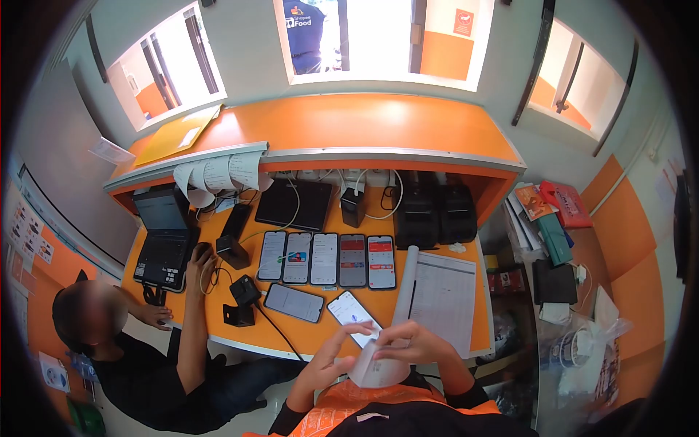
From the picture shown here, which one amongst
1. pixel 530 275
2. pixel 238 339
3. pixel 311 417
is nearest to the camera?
pixel 311 417

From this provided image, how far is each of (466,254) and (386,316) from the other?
31.7 centimetres

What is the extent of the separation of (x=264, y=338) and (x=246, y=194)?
53.2 cm

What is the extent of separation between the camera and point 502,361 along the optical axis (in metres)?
0.885

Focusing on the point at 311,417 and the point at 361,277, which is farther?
the point at 361,277

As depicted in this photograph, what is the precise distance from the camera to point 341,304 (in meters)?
0.574

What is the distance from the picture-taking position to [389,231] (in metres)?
0.697

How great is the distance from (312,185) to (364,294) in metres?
0.370

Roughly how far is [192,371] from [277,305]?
348 mm

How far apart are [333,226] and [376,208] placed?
0.158 m

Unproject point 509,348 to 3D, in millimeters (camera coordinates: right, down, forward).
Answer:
(931, 708, 912)

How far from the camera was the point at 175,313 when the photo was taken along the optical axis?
38.03 inches

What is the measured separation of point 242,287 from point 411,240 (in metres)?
0.504

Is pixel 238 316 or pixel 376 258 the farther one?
pixel 376 258

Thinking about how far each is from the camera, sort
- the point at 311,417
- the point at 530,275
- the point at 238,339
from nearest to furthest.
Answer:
the point at 311,417, the point at 238,339, the point at 530,275

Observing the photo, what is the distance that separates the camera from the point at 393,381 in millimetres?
308

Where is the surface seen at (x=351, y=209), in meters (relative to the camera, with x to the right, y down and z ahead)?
(0.006, -0.054, 0.727)

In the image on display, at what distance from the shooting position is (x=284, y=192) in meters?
0.723

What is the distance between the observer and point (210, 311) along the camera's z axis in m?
0.558

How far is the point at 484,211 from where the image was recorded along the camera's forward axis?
1.936 ft

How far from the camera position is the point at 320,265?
0.638m

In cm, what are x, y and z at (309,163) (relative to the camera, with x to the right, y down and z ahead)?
(-9.0, -14.0, 48.9)

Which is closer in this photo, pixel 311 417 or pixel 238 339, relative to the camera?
pixel 311 417
